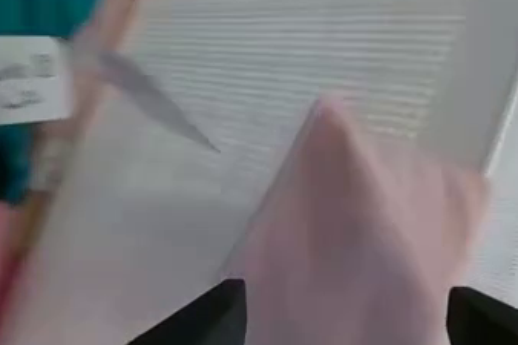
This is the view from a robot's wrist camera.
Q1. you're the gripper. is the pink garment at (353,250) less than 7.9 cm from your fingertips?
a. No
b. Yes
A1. b.

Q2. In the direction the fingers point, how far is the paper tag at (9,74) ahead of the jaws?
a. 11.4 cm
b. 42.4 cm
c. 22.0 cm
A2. a.

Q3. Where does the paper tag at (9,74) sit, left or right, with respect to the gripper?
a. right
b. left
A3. b.

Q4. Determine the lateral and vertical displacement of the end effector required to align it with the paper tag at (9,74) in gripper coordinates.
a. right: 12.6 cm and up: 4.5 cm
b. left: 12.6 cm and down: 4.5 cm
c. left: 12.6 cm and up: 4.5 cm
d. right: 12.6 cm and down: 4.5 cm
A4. c.

